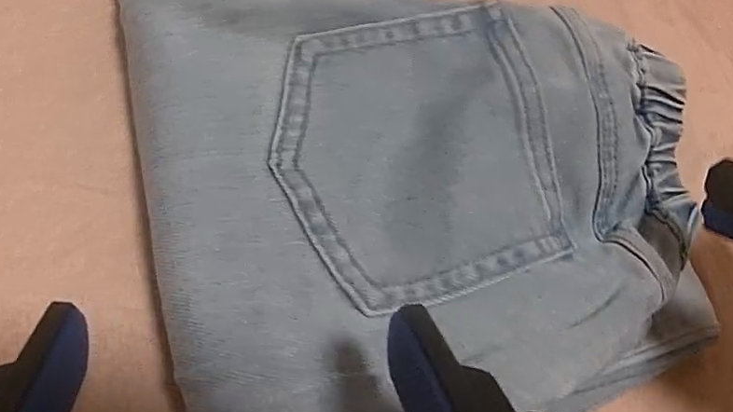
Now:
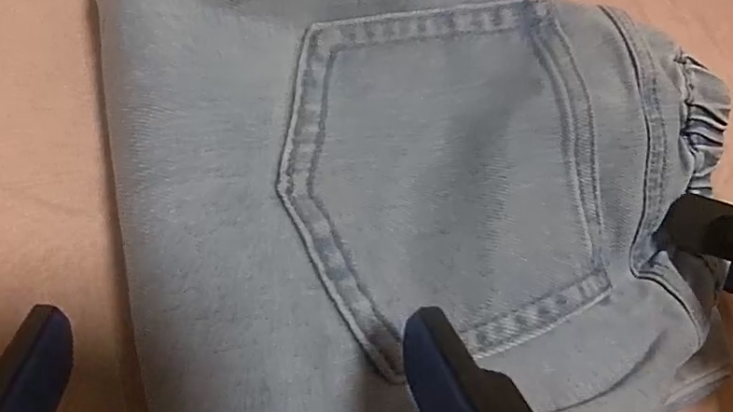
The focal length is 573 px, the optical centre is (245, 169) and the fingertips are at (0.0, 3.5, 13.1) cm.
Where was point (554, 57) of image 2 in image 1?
[505, 51]
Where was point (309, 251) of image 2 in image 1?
[295, 211]
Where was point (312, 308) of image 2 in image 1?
[298, 254]
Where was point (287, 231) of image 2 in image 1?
[276, 196]
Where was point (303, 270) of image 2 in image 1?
[290, 225]
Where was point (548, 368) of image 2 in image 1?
[510, 310]
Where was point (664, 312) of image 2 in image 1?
[626, 269]
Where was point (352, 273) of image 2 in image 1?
[332, 230]
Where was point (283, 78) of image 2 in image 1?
[272, 79]
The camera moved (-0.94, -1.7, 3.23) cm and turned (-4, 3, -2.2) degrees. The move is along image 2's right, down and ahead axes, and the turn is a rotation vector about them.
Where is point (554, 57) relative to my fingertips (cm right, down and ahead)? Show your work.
Match in image 1: (505, 51)
Lens distortion: too large to triangulate
Depth ~ 15.3 cm
Right of the camera ~ 9.4 cm
Down from the camera ~ -3.4 cm
Offset = (right, down, depth) - fingertips = (9.4, -3.4, 15.3) - (0.0, 3.5, 13.1) = (9.4, -6.9, 2.2) cm
Would the fingertips close on that exact spot? no
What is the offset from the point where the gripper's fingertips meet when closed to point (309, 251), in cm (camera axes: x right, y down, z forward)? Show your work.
Match in image 1: (295, 211)
Lens distortion: small
Without the rotation = (295, 211) rotated by (4, -3, 2.2) degrees = (264, 172)
Parallax in y = 172 - 251 = -79 px
Pixels from centre = 172 - 169 = 3 px
Depth = (focal length * move down - pixels from centre * move ahead) / parallax = (573 * (-1.7) - 3 * 3.23) / (-79) = (-974.1 - 9.69) / (-79) = -983.79 / (-79) = 12.5 cm
Right of the camera = (x - centre x) * depth / focal length = (309 - 245) * 12.5 / 573 = 1.4 cm
Down from the camera = (y - centre y) * depth / focal length = (251 - 169) * 12.5 / 573 = 1.8 cm
Offset = (right, down, depth) - fingertips = (1.4, 1.8, 12.5) - (0.0, 3.5, 13.1) = (1.4, -1.7, -0.6) cm
Would the fingertips close on that exact spot? maybe
